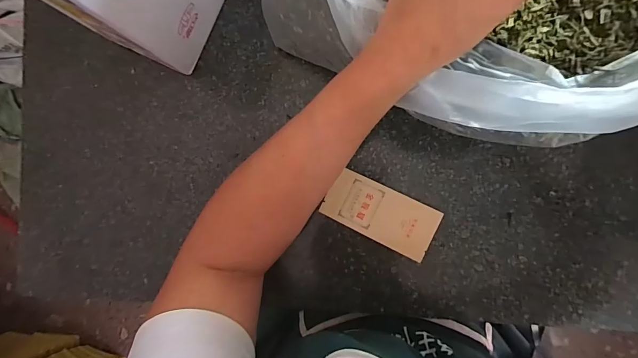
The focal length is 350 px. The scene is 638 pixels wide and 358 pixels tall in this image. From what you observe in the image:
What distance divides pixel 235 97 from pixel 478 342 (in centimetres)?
36.2

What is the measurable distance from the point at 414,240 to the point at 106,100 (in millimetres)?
360

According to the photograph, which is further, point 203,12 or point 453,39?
point 203,12

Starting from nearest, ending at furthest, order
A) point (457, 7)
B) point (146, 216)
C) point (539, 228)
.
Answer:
point (457, 7) → point (539, 228) → point (146, 216)

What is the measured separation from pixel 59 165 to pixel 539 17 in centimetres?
47.9

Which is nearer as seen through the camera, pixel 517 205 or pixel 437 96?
pixel 437 96

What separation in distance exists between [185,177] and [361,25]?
0.783ft

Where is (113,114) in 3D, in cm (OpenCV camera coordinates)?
(-22.7, -7.1, 37.4)

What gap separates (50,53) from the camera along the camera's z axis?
375mm

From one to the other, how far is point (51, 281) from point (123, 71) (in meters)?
0.26

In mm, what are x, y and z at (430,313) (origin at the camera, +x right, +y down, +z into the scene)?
(110, 133, 349)

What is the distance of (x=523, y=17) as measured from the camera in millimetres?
238

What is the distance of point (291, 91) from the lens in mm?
359

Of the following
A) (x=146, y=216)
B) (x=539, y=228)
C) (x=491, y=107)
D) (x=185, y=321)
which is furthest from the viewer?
(x=146, y=216)

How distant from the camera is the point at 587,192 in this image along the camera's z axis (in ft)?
1.11

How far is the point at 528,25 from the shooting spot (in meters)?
0.24

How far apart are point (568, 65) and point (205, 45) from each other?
322mm

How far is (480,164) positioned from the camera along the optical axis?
344mm

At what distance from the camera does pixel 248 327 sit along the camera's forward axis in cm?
28.7

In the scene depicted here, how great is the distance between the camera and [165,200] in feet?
1.22

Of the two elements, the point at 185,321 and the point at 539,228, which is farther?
the point at 539,228

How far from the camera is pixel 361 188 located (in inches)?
13.83

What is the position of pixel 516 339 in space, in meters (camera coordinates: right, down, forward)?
(0.219, 0.179, 0.398)
